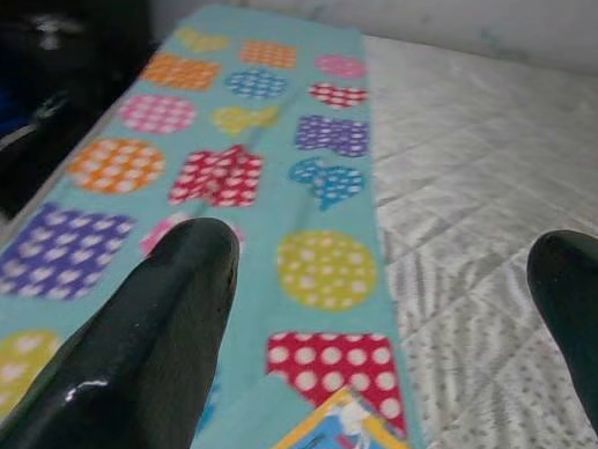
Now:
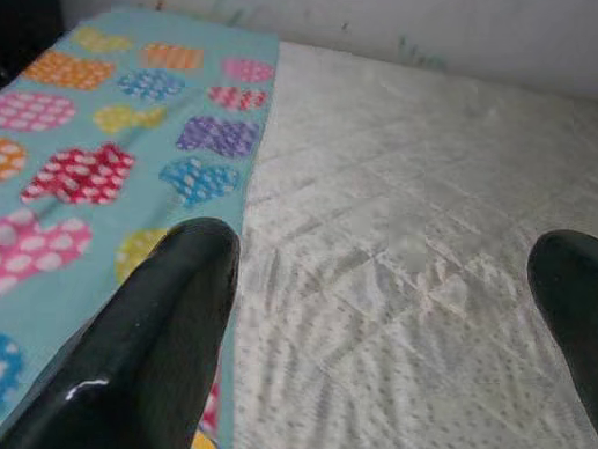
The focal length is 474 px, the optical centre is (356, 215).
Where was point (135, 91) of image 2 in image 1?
[244, 91]
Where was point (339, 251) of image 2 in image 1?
[475, 254]
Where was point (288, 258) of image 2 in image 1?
[428, 261]
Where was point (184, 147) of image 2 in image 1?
[303, 147]
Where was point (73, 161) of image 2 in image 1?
[205, 163]
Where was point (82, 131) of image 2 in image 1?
[207, 132]
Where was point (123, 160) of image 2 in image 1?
[251, 161]
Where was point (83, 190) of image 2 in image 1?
[223, 192]
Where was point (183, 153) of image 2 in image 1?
[304, 153]
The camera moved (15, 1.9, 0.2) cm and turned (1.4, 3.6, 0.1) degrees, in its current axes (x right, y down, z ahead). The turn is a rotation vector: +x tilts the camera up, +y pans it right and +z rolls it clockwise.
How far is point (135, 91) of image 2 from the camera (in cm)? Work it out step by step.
In image 1: (244, 91)
Lens distortion: small
With the camera's turn undone = (244, 91) rotated by (-1.4, -3.6, -0.1) degrees = (213, 102)
Parallax in x = 213 - 135 = 78 px
Pixels from centre = 213 - 356 = -143 px
Depth = (focal length * move right - pixels from centre * move ahead) / parallax = (474 * 15 - (-143) * 0.2) / 78 = (7110 - (-28.6)) / 78 = 7138.6 / 78 = 91.5 cm
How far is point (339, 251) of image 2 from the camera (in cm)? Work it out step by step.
In image 1: (475, 254)
Lens distortion: small
With the camera's turn undone = (475, 254) rotated by (-1.4, -3.6, -0.1) degrees = (444, 265)
Parallax in x = 444 - 339 = 105 px
Pixels from centre = 444 - 356 = 88 px
Depth = (focal length * move right - pixels from centre * move ahead) / parallax = (474 * 15 - 88 * 0.2) / 105 = (7110 - 17.6) / 105 = 7092.4 / 105 = 67.5 cm
